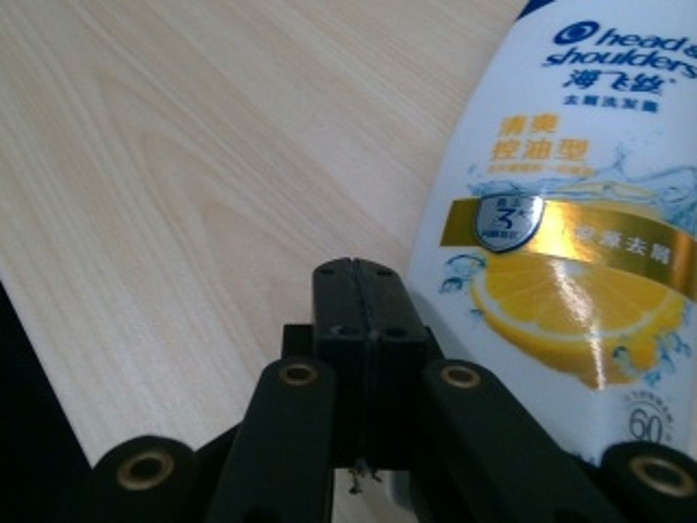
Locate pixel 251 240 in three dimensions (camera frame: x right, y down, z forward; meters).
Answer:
(-0.031, -0.007, 0.149)

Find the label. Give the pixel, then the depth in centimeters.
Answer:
(571, 234), 10.6 centimeters

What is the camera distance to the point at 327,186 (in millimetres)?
155

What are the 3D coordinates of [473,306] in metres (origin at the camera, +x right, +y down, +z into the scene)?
(0.028, 0.010, 0.109)

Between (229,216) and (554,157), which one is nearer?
(554,157)

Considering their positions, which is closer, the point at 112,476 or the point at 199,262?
the point at 112,476

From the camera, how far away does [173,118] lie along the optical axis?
0.17 m

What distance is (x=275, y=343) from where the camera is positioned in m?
0.14

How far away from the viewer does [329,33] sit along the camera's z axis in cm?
18.3

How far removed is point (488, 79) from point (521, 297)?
6.4 centimetres

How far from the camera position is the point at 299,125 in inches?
6.54

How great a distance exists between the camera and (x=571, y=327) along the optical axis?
0.10 metres

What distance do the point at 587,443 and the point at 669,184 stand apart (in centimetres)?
6.3

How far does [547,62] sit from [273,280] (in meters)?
0.09

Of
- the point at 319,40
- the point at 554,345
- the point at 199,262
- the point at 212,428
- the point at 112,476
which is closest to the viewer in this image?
the point at 112,476

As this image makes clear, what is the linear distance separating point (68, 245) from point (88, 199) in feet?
0.06

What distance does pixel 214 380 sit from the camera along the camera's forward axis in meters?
0.13

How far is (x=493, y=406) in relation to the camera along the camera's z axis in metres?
0.07
